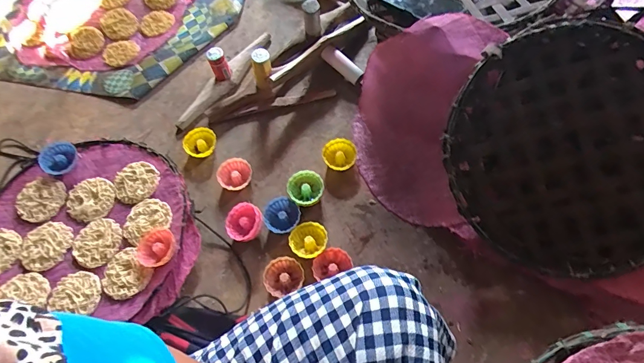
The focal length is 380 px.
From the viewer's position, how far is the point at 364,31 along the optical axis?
2.736ft

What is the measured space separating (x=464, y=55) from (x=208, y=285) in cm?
55.0

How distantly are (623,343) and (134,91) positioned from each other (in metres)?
0.88

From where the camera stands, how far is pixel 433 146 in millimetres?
670

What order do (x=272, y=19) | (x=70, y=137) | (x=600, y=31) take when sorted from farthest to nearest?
(x=272, y=19), (x=70, y=137), (x=600, y=31)

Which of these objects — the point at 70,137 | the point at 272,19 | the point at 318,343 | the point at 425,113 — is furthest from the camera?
the point at 272,19

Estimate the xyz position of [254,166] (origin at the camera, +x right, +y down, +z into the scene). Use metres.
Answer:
(-0.129, -0.028, 0.723)

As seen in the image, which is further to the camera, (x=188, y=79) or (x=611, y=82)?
(x=188, y=79)

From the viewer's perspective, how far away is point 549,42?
1.796 feet

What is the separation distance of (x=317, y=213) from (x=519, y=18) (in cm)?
45.8

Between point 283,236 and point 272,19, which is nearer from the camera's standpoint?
point 283,236

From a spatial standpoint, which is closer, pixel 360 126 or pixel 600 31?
pixel 600 31

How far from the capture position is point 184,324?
1.888 ft

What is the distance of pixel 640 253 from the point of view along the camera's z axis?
20.37 inches

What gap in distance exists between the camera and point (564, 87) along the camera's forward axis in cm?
55.0

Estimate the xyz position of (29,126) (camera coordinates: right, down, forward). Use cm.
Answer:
(-60.2, -11.3, 78.1)

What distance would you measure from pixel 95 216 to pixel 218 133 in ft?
0.88

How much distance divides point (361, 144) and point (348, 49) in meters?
0.25

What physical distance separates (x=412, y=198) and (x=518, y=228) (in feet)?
0.56

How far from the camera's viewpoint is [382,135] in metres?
0.72

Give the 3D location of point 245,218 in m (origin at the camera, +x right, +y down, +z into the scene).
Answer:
(-0.127, 0.062, 0.629)

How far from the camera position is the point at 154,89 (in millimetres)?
800

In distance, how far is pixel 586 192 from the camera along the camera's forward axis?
0.54 metres
